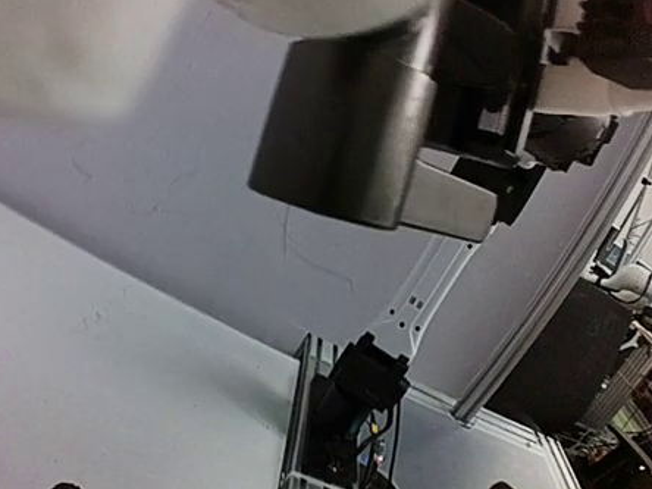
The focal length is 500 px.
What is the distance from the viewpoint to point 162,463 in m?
0.457

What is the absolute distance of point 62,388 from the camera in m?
0.470

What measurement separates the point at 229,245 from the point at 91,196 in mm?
237

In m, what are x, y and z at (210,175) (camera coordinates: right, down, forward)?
(-0.168, -0.102, 0.716)

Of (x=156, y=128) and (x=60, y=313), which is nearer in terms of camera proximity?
(x=60, y=313)

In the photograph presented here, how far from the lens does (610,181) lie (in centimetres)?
70.2

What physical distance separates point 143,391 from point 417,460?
15.36 inches

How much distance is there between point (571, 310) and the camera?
53.94 inches

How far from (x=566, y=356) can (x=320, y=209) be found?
1566 millimetres

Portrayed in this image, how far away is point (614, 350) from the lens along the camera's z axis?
1.426m

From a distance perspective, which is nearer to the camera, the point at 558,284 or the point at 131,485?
the point at 131,485

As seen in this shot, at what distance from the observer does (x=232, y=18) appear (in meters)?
0.648

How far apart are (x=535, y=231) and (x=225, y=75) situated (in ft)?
1.702

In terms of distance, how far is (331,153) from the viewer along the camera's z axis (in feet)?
0.262

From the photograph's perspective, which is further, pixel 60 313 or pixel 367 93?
pixel 60 313

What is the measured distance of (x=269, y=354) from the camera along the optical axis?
74.0cm

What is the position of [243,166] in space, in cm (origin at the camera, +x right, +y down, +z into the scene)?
(-11.9, -11.3, 71.2)

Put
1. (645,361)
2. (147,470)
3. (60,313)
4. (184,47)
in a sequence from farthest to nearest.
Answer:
1. (645,361)
2. (184,47)
3. (60,313)
4. (147,470)

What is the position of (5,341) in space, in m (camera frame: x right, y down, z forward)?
(-0.360, 0.108, 0.476)

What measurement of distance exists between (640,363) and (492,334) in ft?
7.665

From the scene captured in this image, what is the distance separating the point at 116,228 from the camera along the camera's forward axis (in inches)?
29.11

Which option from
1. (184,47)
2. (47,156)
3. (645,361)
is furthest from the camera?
(645,361)

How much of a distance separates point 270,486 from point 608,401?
8.907ft
